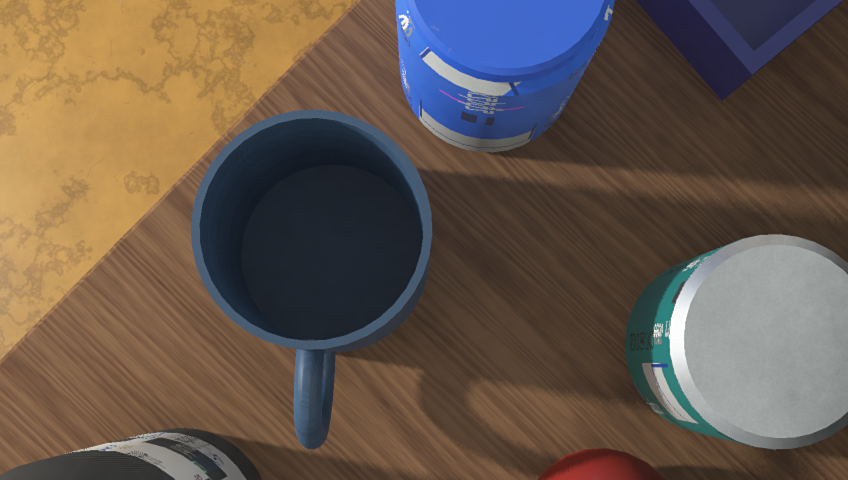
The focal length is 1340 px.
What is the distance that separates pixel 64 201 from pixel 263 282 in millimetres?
829

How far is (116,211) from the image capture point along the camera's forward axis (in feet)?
4.39

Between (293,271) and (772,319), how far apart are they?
20.5 cm

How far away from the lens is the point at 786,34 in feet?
1.73

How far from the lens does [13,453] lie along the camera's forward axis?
563 millimetres

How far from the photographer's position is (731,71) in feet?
1.78

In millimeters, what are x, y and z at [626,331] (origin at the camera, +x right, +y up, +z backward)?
(85, -38, -562)

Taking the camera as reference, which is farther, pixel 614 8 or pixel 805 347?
pixel 614 8

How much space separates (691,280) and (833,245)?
5.39 inches

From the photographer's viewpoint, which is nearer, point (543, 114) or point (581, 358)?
point (543, 114)

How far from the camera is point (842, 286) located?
46.0 cm

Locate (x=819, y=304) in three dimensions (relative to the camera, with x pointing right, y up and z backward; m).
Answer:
(0.136, -0.022, -0.459)

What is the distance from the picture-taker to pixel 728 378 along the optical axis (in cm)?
45.7

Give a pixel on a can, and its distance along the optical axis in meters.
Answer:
[747, 343], 0.458 meters

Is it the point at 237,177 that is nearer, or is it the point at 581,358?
the point at 237,177

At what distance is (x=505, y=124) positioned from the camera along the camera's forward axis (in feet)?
1.66

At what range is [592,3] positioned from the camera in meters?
0.43

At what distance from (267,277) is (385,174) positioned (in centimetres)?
6.9
